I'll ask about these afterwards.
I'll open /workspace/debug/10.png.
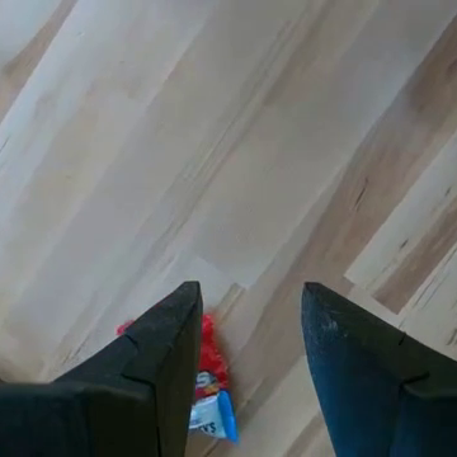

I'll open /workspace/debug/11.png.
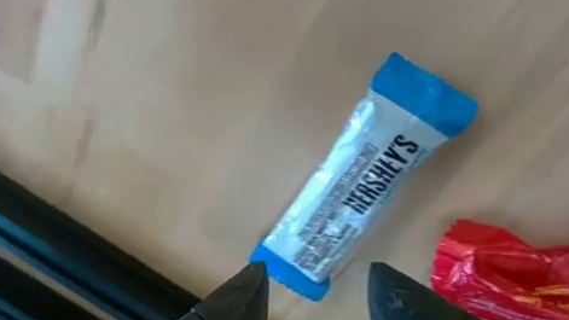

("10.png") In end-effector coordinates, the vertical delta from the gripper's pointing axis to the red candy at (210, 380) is 5 inches down.
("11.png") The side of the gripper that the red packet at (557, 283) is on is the right.
